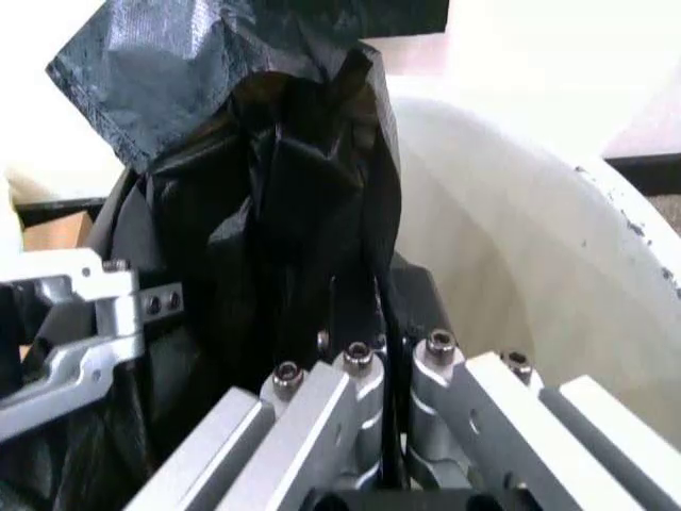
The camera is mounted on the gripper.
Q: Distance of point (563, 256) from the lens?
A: Close to 8.4 inches.
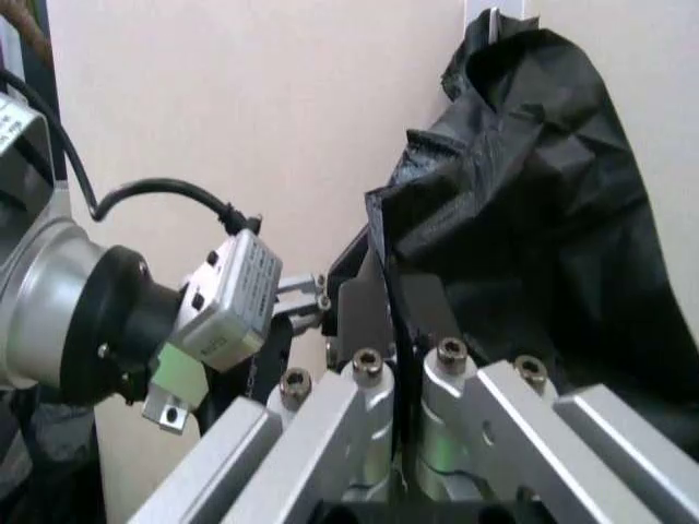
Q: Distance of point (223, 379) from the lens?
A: Close to 7.9 inches.
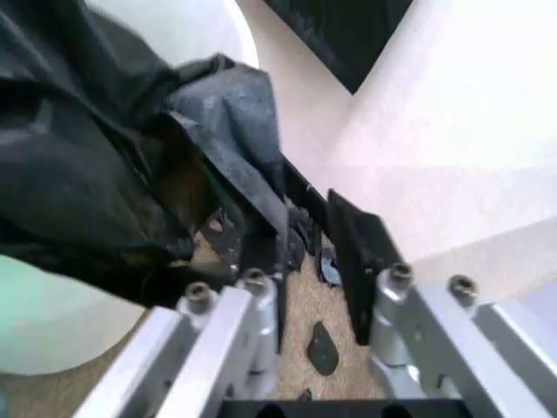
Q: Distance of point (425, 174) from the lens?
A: Close to 18.8 inches.
